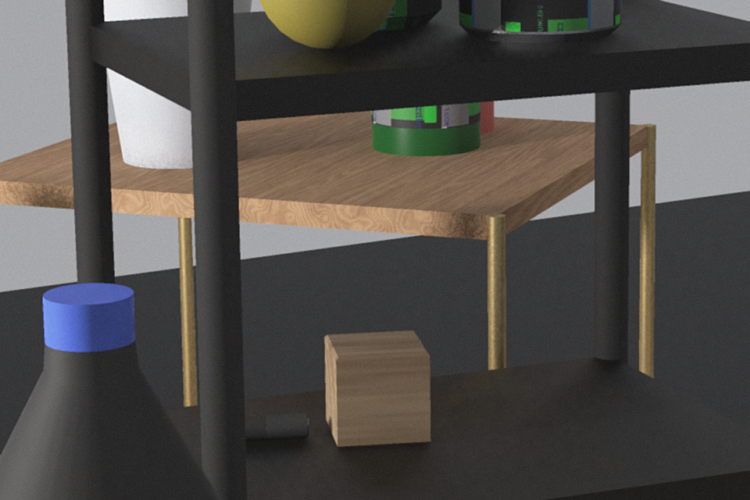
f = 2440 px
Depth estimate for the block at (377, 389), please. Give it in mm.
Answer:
1032 mm
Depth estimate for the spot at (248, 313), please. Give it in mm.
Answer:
5570 mm
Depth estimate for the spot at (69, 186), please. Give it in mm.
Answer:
1250 mm
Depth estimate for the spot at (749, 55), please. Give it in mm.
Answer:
960 mm
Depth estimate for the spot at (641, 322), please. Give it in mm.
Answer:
1421 mm
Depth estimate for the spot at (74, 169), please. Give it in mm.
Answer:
1058 mm
